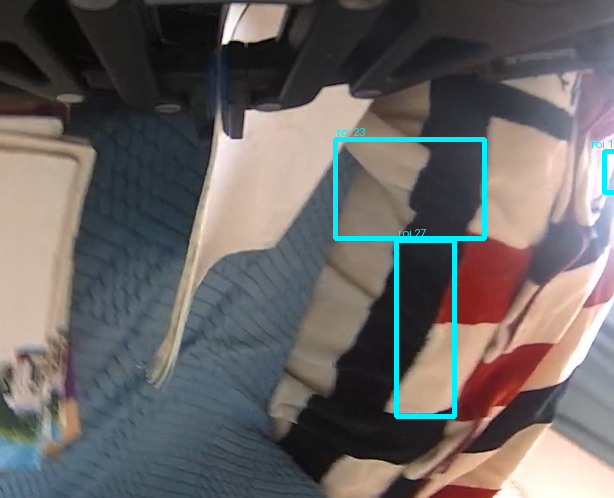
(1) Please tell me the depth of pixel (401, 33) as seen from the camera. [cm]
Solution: 6.8
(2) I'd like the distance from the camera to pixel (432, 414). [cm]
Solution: 48.6
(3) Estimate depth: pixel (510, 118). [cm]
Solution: 35.4
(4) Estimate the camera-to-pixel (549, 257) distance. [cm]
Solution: 43.1
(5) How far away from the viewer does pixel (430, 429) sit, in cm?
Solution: 49.3
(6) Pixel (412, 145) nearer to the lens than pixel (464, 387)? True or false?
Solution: true
